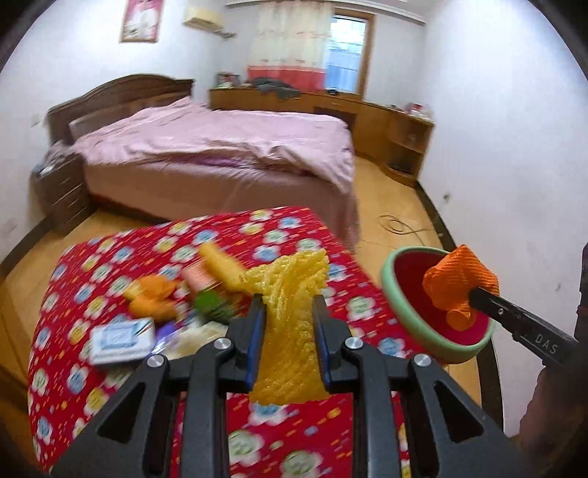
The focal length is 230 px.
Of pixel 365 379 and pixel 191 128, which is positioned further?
pixel 191 128

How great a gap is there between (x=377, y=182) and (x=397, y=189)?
227mm

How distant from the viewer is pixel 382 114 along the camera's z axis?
240.9cm

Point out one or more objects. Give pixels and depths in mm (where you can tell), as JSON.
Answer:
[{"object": "orange foam net", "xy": [459, 275]}, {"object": "red flowered cloth", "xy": [294, 228], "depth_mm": 426}, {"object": "yellow foam net", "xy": [290, 282]}, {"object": "floor cable", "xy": [396, 224]}, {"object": "green scrap", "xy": [211, 305], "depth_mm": 226}, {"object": "white box", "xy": [121, 340], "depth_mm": 185}]

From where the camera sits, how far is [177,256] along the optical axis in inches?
13.10

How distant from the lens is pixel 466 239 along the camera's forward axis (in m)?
1.150

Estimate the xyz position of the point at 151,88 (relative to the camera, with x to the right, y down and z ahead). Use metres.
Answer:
(-1.564, -1.723, 1.715)

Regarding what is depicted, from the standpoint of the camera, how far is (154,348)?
0.622 feet

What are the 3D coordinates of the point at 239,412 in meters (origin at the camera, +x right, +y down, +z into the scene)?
(-0.051, 0.166, 0.172)

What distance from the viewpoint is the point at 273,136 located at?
119.1 cm

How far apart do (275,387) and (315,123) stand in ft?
6.140

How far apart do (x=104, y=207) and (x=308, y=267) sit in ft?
6.198

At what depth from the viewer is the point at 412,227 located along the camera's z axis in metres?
1.612

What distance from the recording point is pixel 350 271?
0.342 metres

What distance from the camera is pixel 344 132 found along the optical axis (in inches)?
66.44

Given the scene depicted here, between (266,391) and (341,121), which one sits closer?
(266,391)

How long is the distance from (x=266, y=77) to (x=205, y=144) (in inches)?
109.10

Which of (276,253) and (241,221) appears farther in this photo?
(241,221)
